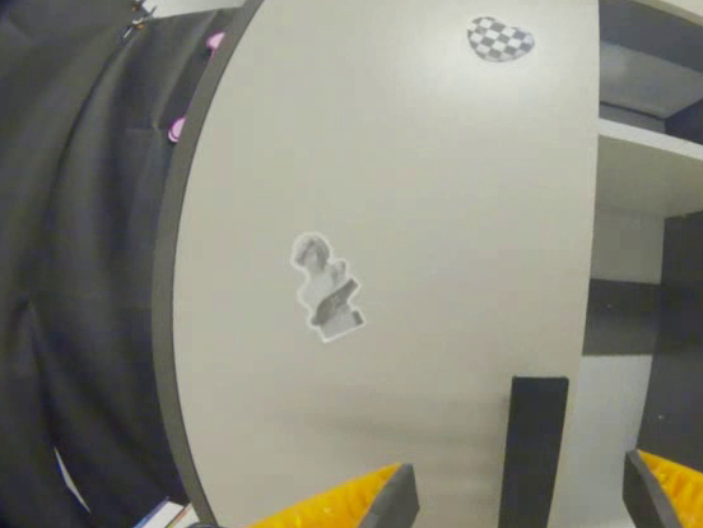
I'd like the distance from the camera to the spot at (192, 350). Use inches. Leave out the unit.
10.7
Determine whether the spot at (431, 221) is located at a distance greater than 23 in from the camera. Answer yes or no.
no
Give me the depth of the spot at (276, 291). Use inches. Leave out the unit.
10.3
